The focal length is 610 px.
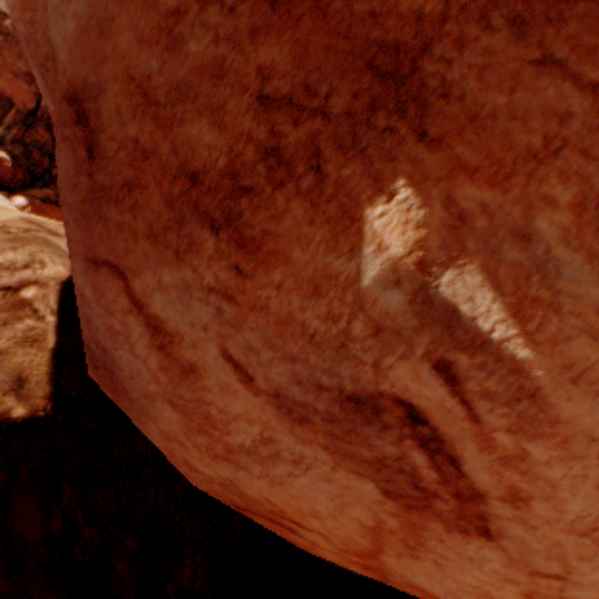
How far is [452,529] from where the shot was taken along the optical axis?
354 centimetres

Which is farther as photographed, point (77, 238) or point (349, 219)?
point (77, 238)

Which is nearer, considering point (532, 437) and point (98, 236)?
point (532, 437)

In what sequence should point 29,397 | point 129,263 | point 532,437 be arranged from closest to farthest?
point 532,437
point 129,263
point 29,397

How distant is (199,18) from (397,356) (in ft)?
8.16

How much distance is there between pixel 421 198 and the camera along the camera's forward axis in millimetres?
3396

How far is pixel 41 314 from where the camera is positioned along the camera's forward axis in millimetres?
7424

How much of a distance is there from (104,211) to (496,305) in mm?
3016

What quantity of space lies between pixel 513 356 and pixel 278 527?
2407 mm

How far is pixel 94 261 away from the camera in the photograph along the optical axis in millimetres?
4884

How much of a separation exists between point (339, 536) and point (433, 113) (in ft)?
8.80

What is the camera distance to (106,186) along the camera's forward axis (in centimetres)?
478

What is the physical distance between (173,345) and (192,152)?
128 centimetres

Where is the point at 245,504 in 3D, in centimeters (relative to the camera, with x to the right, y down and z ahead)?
(-42, 162, 460)

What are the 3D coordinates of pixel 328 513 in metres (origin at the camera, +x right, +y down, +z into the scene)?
(0.20, 1.48, 4.03)

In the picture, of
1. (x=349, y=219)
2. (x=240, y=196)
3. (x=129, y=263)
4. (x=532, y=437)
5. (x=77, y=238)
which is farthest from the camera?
(x=77, y=238)

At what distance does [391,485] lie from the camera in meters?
3.64

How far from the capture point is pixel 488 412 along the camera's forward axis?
3282mm

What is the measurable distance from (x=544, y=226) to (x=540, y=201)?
125 millimetres

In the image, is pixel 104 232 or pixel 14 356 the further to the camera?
pixel 14 356

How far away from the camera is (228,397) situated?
4.03 m

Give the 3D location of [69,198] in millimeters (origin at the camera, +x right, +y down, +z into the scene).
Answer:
(-1872, -779, 5096)

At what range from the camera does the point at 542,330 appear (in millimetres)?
3187
